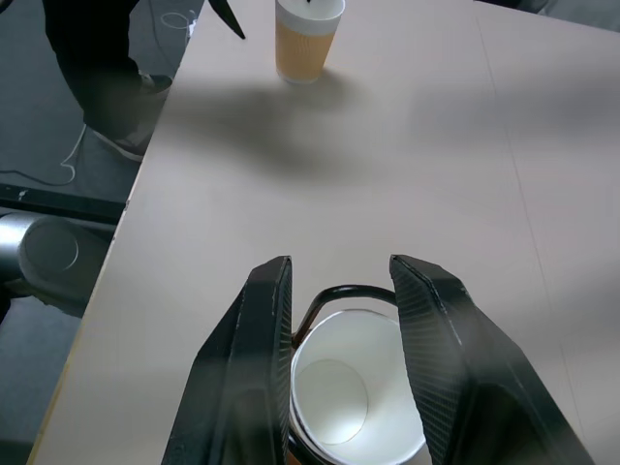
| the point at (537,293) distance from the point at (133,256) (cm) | 35 |
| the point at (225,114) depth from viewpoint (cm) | 39 |
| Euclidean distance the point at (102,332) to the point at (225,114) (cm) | 23 |
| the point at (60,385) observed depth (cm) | 25 |
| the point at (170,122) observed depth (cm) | 37 |
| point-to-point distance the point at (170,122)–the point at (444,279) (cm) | 35 |
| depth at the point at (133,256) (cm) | 30 |
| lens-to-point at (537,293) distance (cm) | 34 |
